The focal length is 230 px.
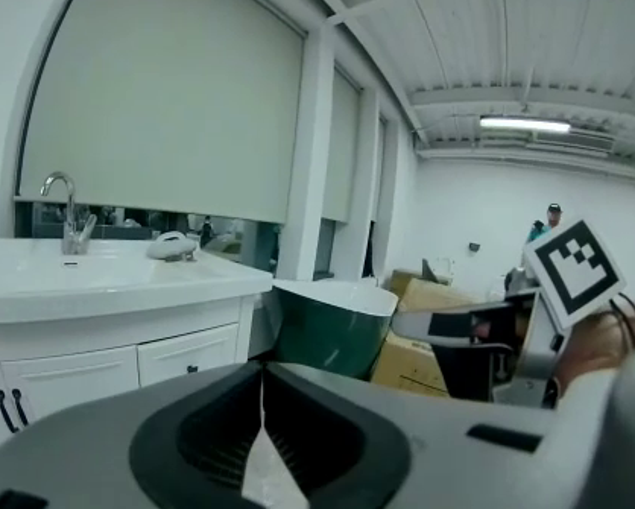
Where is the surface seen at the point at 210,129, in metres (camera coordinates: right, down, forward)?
(-0.562, -0.701, 1.075)

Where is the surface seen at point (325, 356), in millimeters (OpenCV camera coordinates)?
(55, 502, 1101)

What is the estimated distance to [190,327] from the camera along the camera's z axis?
0.505 metres

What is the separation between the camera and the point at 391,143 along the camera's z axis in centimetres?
315.2

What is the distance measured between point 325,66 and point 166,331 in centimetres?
214.2

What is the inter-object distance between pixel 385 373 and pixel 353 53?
266.9 cm

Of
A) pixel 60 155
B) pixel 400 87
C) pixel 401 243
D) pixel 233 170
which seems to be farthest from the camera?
pixel 401 243

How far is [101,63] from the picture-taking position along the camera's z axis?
1.739 ft

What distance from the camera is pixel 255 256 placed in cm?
195.5

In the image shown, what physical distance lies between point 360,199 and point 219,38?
1961 mm

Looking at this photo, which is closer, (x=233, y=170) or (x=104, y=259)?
(x=104, y=259)

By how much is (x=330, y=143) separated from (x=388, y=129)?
1615mm

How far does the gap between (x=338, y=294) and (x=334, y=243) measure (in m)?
1.142

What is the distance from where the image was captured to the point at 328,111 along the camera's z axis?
170.5 centimetres

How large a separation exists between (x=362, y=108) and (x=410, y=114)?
3.807ft

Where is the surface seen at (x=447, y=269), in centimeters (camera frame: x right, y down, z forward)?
(223.9, 25.8, 387.8)

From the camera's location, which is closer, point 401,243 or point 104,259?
point 104,259

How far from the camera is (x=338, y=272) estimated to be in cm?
265.6

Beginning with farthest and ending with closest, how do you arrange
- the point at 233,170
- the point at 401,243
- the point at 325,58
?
the point at 401,243 → the point at 325,58 → the point at 233,170

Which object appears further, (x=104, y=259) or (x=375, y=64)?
(x=375, y=64)

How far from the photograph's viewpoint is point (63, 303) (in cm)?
23.4

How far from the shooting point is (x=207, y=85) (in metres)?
0.997

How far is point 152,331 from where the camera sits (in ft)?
1.379
